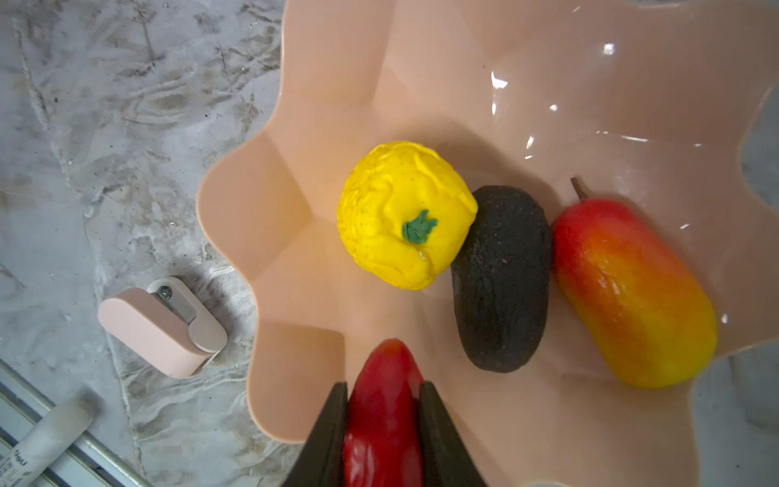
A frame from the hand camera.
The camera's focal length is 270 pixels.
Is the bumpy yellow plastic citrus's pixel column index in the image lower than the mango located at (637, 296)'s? yes
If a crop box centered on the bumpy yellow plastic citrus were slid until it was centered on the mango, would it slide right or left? right
